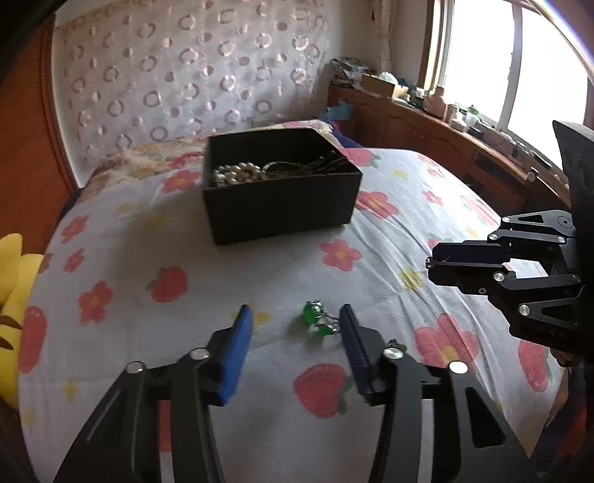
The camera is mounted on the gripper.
viewer distance to point column 461, row 147: 94 cm
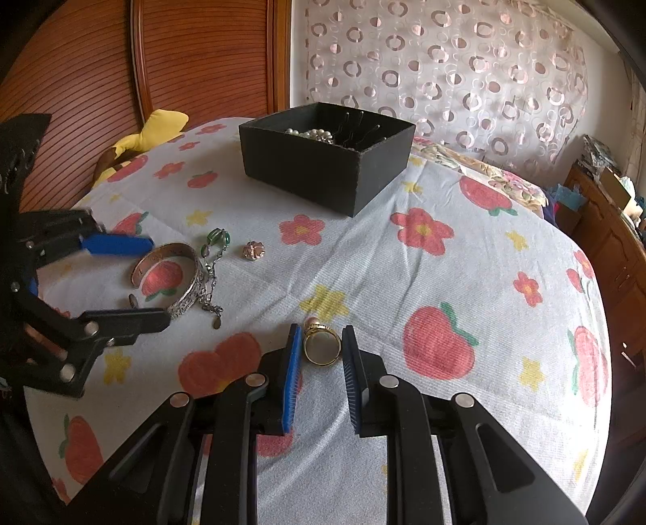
viewer distance to point column 360, row 343: 13 cm
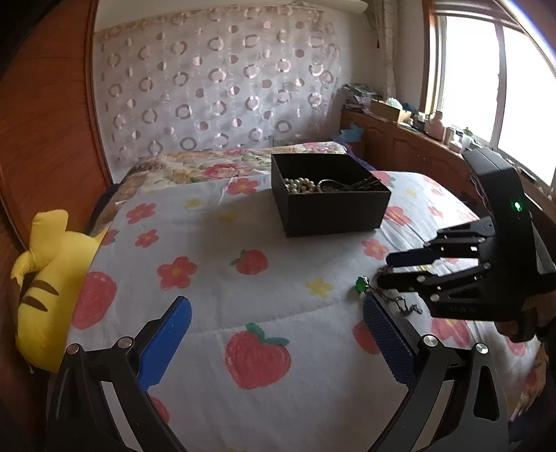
viewer distance to point column 199, row 187: 33 cm
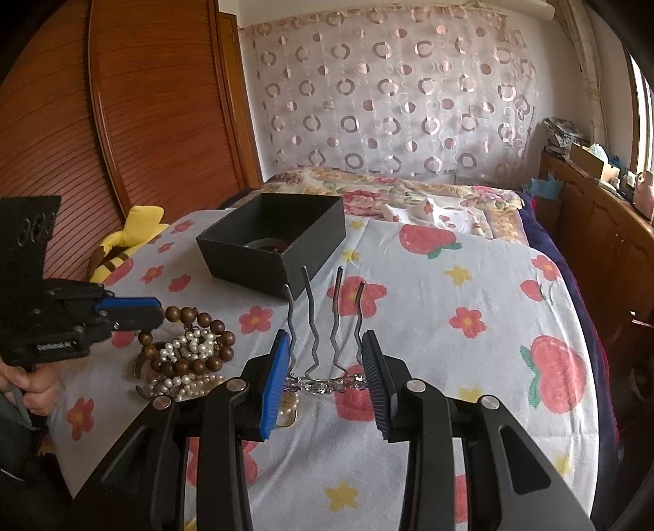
viewer distance to point column 469, row 388: 15 cm
